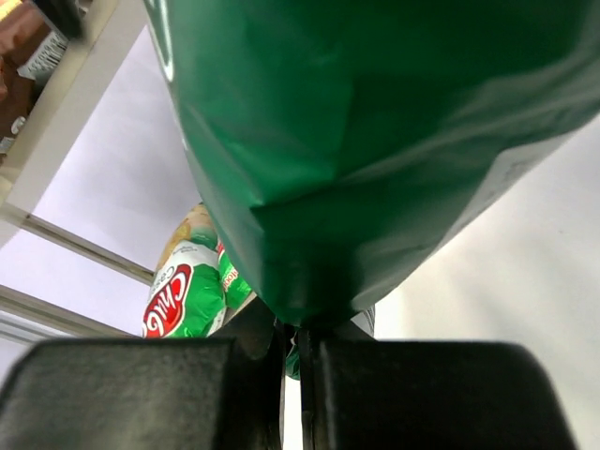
- Point to a green bag, then give the depth in cm.
- (356, 141), 4.7 cm
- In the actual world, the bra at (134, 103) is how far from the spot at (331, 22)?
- I can't tell, because I don't see any bra.
